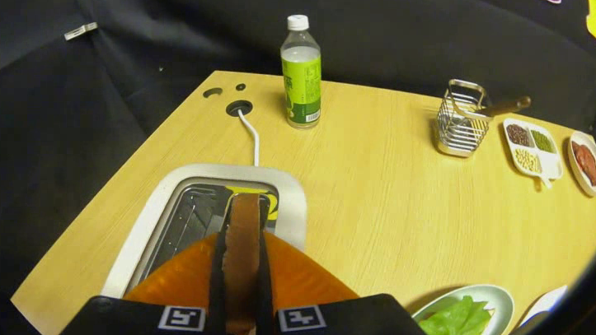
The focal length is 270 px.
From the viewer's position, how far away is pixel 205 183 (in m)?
0.202

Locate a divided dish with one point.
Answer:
[531, 147]

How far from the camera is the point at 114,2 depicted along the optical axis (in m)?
0.439

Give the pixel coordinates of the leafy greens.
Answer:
[457, 325]

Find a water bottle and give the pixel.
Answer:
(302, 72)

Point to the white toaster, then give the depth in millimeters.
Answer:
[156,216], 178 millimeters

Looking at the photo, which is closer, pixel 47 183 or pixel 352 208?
pixel 352 208

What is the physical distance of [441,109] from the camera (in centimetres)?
41.5

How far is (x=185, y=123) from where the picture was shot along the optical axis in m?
0.475

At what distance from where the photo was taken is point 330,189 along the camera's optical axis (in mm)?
370

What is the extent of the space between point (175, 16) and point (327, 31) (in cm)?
36.8

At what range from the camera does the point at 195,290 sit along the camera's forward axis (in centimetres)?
8.9

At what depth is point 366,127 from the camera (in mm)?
452

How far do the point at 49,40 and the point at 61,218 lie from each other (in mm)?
574

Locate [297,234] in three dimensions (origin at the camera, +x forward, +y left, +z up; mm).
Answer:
(166, -1, -48)

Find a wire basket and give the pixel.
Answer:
(460, 121)

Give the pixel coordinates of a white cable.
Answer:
(256, 151)

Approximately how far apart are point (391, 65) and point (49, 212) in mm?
972

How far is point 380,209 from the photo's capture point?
34.7 cm

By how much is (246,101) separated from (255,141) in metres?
0.140

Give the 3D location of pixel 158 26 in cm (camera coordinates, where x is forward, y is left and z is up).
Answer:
(52.0, 33.7, 40.1)

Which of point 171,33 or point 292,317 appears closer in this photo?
point 292,317

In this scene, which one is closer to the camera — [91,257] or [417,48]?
[91,257]
